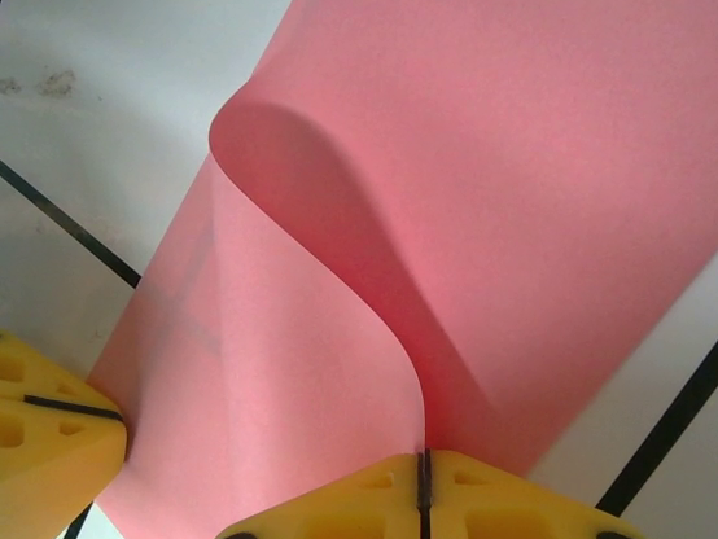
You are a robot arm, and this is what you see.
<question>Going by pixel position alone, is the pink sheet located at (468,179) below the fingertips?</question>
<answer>No.</answer>
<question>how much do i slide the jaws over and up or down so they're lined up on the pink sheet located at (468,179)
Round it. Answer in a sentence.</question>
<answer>Move 0.01 metres right and 0.05 metres up.</answer>
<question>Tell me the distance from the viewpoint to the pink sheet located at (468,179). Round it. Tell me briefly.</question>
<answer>Looks like 0.09 metres.</answer>
